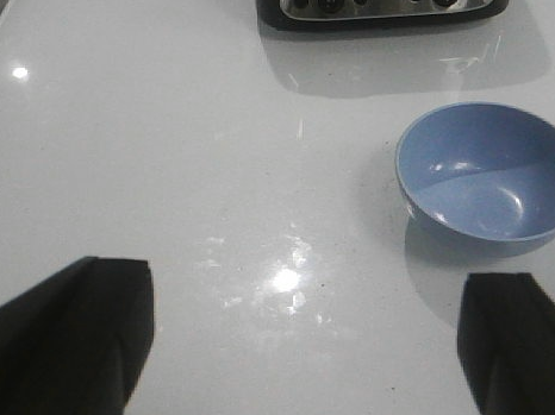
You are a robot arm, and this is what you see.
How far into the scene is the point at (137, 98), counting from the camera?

Roughly 22.6in.

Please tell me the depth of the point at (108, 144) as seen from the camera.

Roughly 21.1in.

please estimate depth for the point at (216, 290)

Roughly 17.0in.

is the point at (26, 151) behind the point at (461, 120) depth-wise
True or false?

True.

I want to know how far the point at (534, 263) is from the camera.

Roughly 16.6in.

